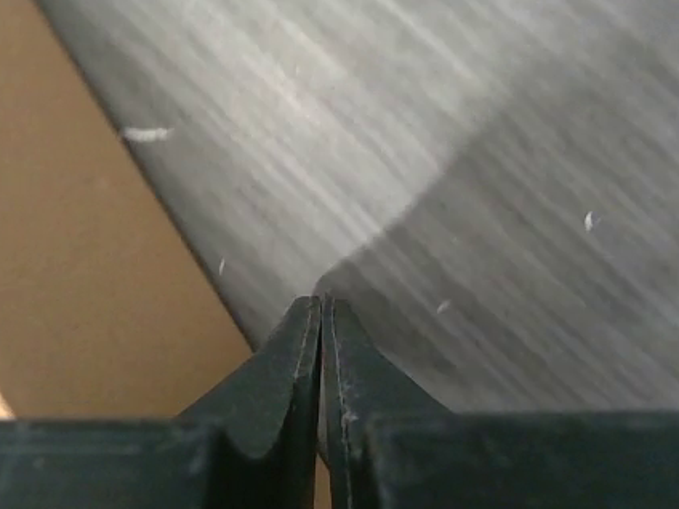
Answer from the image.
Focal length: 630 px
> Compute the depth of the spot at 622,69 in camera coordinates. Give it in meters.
0.11 m
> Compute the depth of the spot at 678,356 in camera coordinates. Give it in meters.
0.12 m
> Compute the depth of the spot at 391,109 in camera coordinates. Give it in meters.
0.13 m
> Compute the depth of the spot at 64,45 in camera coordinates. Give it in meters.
0.16 m
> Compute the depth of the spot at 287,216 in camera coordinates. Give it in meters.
0.15 m
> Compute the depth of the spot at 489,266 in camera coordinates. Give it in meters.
0.13 m
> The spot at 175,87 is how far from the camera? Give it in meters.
0.15 m
